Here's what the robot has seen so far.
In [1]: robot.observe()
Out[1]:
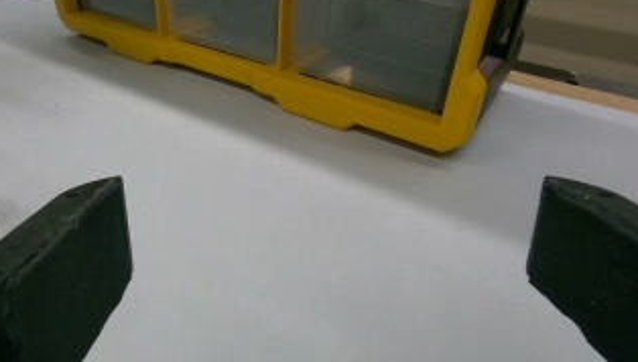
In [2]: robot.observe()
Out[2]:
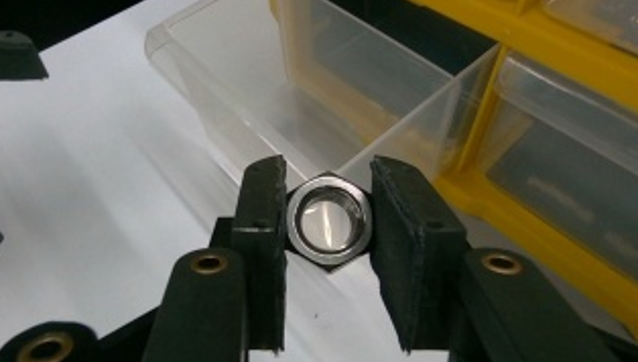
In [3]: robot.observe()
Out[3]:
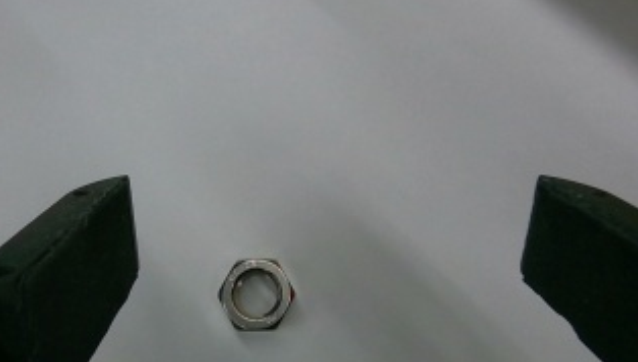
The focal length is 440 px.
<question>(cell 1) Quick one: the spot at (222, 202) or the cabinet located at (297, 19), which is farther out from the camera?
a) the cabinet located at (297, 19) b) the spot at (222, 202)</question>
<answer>a) the cabinet located at (297, 19)</answer>
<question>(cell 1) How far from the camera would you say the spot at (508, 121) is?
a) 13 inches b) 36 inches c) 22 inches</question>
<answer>a) 13 inches</answer>
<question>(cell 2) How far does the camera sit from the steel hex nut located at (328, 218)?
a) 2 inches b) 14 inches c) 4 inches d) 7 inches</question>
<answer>c) 4 inches</answer>
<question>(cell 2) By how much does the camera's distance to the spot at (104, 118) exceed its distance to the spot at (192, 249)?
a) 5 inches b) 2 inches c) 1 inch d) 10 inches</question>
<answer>b) 2 inches</answer>
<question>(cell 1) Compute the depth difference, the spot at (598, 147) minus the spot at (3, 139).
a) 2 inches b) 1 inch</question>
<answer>a) 2 inches</answer>
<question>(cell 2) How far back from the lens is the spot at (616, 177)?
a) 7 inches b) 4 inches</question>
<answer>a) 7 inches</answer>
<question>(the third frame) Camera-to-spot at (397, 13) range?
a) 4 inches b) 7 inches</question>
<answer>b) 7 inches</answer>
